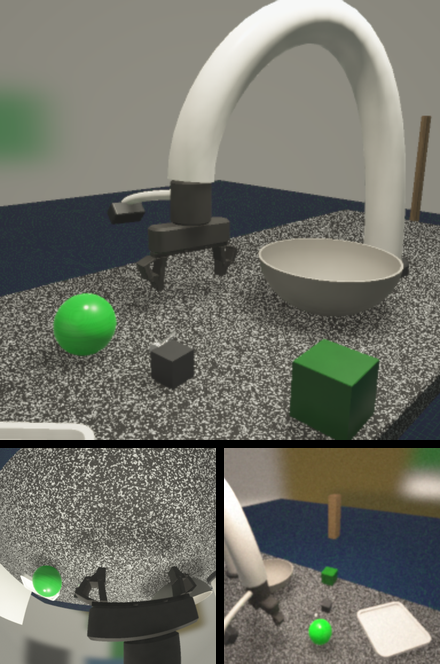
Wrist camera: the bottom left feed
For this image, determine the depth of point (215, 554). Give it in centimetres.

approximately 12.8 cm

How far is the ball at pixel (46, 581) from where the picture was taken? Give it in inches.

approximately 5.7 in

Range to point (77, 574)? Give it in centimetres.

approximately 20.0 cm

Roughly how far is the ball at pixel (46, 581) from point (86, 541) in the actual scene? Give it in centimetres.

approximately 10.3 cm

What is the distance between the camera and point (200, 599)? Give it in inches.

approximately 7.1 in

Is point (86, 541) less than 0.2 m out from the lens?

yes

